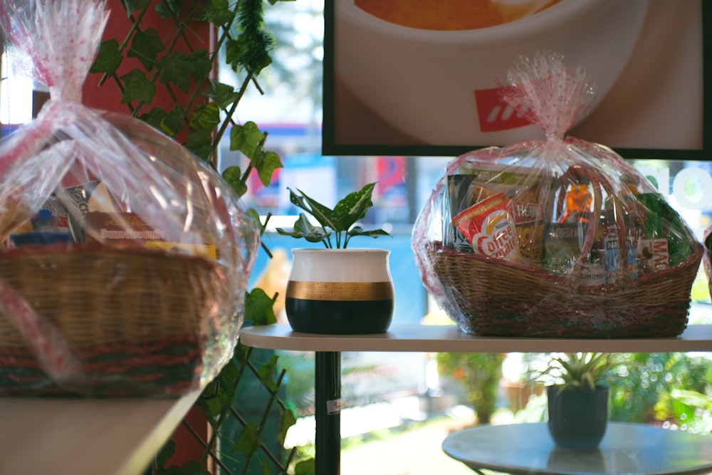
1. So how far is the green leafy plant at <332, 218> from the wicker basket at <561, 298>? Answer in m. A rough figure will do.
around 0.4 meters
2. If I'm looking through this camera, how far away is the green leafy plant at <332, 218>? Answer in m. A rough figure will do.
around 1.8 meters
